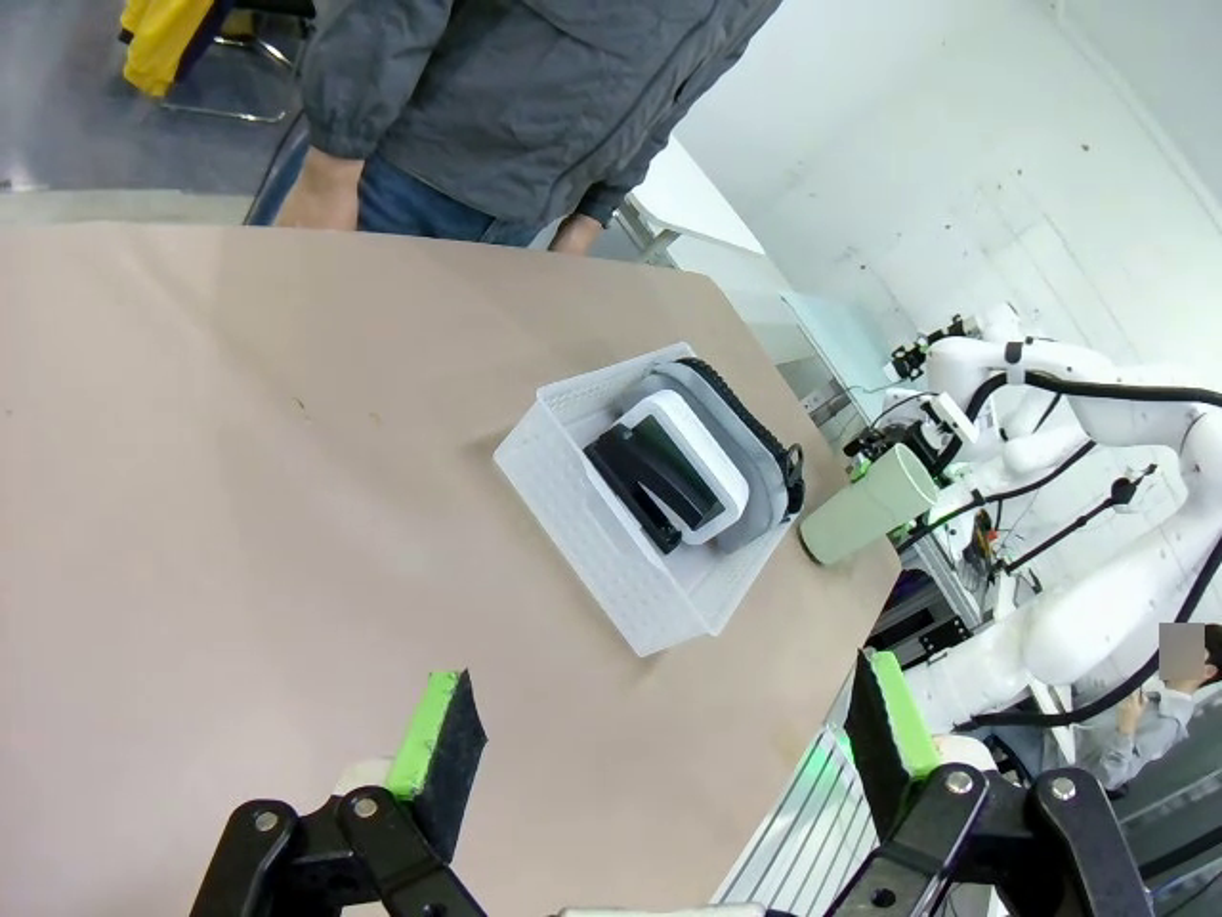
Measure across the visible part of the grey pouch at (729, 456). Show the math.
True span: about 18.3 cm
Endpoints: (663, 364), (778, 524)
Span in the image = sqrt((778 - 663)^2 + (524 - 364)^2) = 197 px
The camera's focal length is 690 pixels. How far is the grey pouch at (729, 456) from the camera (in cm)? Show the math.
Depth = focal length * true span / span in the image = 690 * 18.3 / 197 = 64.1 cm
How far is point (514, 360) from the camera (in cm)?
61.2
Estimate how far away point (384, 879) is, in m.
0.080
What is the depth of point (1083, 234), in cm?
273.3
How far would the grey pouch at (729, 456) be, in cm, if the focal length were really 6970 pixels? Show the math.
Depth = focal length * true span / span in the image = 6970 * 18.3 / 197 = 647.5 cm
